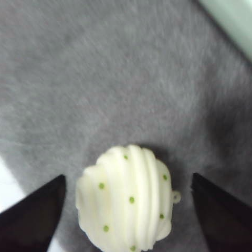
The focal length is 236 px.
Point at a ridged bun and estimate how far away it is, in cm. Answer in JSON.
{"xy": [127, 196], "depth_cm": 11.4}
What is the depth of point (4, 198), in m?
0.15
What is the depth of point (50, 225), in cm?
10.3
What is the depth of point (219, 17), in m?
0.12
